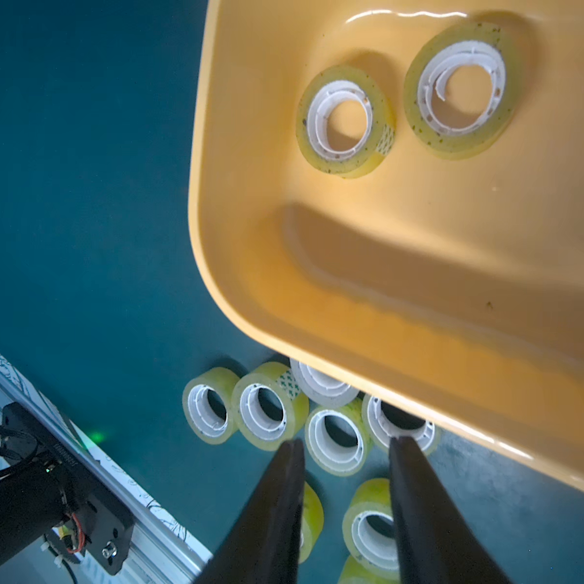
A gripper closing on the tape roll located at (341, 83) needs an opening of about 5 centimeters.
